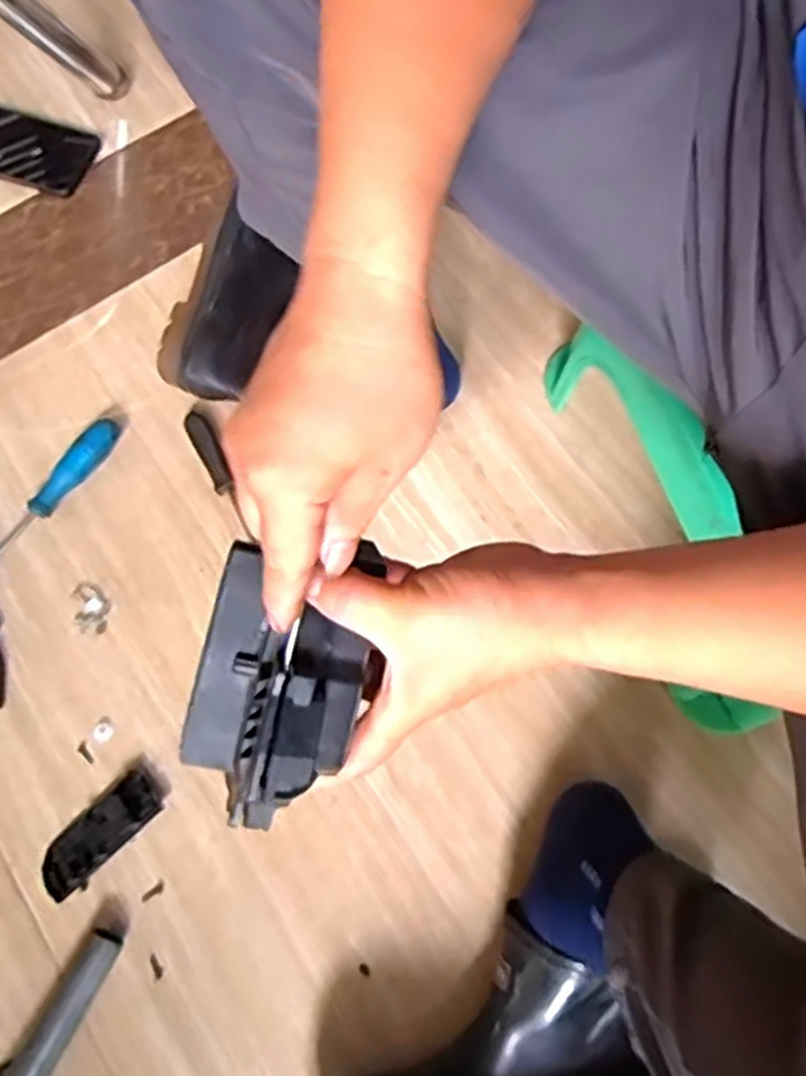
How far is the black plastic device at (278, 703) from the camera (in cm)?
35.4
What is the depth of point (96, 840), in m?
0.60
